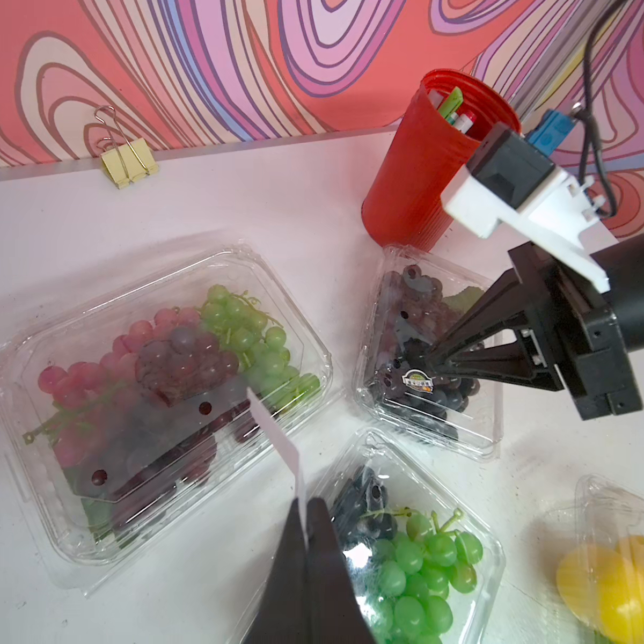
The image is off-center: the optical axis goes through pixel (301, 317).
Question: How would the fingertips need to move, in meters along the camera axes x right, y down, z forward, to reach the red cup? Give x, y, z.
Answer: (0.113, -0.154, 0.313)

